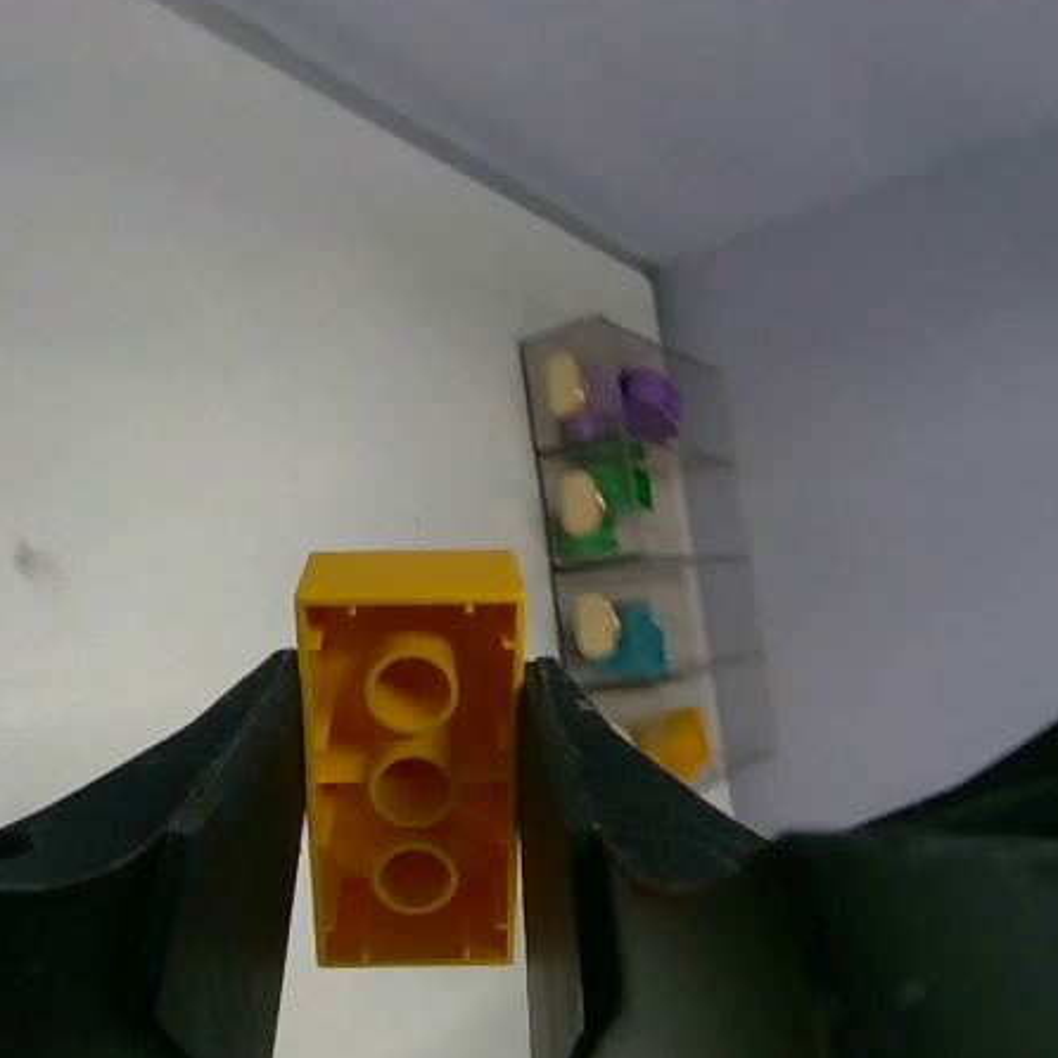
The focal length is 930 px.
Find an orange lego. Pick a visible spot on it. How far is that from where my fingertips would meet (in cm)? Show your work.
Where the fingertips would meet: at (407, 675), depth ≈ 14.9 cm
Orange lego: at (411, 636), depth ≈ 12.7 cm
Forward = object depth - fingertip depth = 12.7 - 14.9 = -2.2 cm
Right of the fingertips ≈ 0.1 cm
Down from the fingertips ≈ -0.8 cm
Distance = √(forward² + right² + down²) = √((-2.2)² + 0.1² + (-0.8)²) = 2.3 cm
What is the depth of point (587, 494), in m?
0.588
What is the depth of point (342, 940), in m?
0.139
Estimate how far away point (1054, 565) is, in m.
0.704
